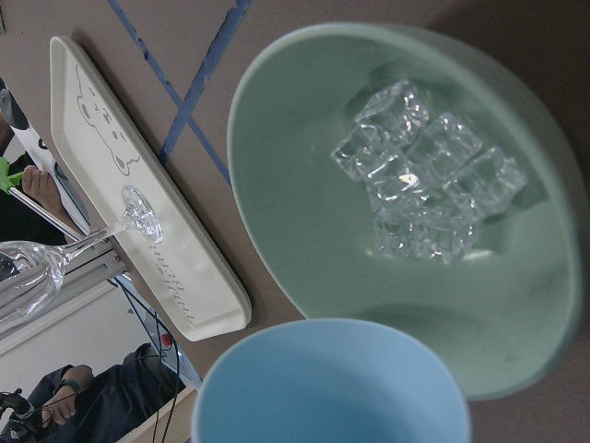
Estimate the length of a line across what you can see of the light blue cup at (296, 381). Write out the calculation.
Actual span ~ 9.2 cm
Endpoints: (205, 381), (454, 381)
Span in the image = 454 - 205 = 249 px
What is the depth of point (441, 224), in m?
0.177
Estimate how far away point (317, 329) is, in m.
0.182
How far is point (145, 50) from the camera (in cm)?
29.7
